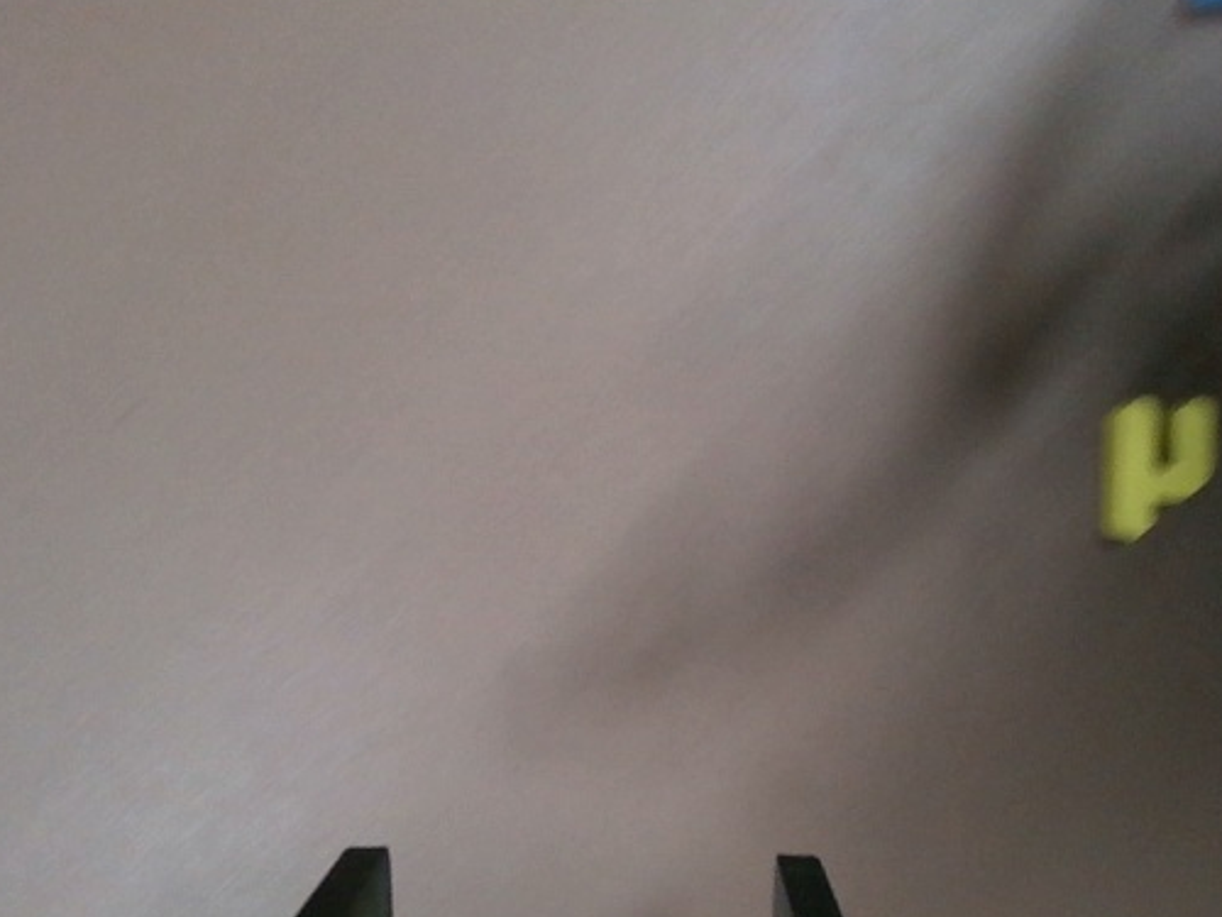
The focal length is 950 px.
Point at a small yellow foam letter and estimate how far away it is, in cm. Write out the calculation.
Pixel: (1147, 475)
Endpoints: (1103, 469), (1213, 469)
Apparent size = 1213 - 1103 = 110 px
True size ≈ 2.7 cm
Distance = focal length × true size / apparent size = 950 × 2.7 / 110 = 23.3 cm
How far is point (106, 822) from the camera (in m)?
0.244
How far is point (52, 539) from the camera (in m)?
0.241
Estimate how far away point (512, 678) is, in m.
0.244
